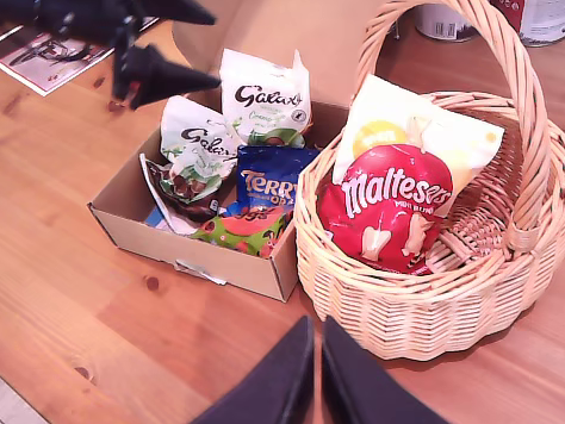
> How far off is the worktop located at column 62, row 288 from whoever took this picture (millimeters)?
The range from the camera to the worktop located at column 62, row 288 is 547 millimeters.
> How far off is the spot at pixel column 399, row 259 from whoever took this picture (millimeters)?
The range from the camera to the spot at pixel column 399, row 259 is 428 millimeters.
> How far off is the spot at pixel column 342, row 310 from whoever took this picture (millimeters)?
The range from the camera to the spot at pixel column 342, row 310 is 397 millimeters.
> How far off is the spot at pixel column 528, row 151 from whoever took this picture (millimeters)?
The range from the camera to the spot at pixel column 528, row 151 is 298 millimeters.
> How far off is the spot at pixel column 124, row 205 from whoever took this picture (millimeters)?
The range from the camera to the spot at pixel column 124, row 205 is 567 millimeters.
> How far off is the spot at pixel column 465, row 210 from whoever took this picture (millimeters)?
The range from the camera to the spot at pixel column 465, row 210 is 502 millimeters.
